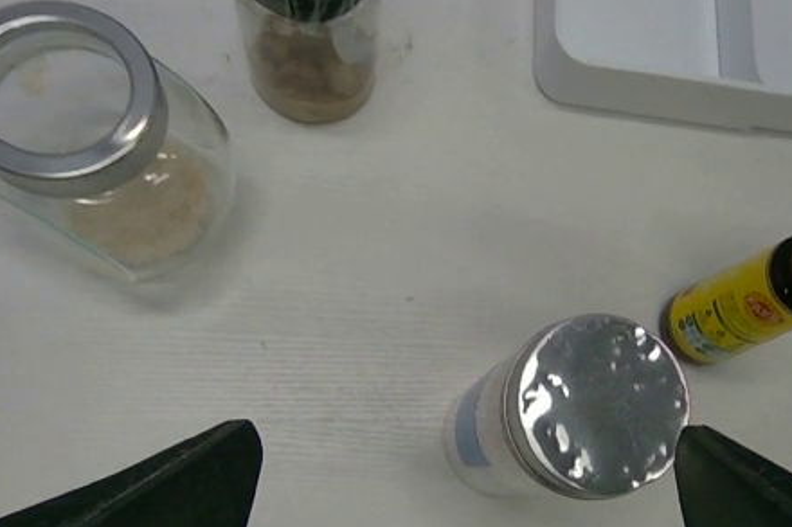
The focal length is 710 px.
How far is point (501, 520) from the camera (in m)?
0.347
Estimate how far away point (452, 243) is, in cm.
36.8
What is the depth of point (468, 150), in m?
0.380
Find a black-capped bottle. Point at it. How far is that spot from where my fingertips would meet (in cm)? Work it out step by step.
Where the fingertips would meet: pixel (466, 437), depth: about 14.9 cm
Black-capped bottle: pixel (305, 13), depth: about 27.6 cm
Forward = object depth - fingertip depth = 27.6 - 14.9 = 12.7 cm
Right of the fingertips: about -6.9 cm
Down from the fingertips: about -15.3 cm
Total distance = sqrt(forward^2 + right^2 + down^2) = sqrt(12.7^2 + (-6.9)^2 + (-15.3)^2) = 21.0 cm
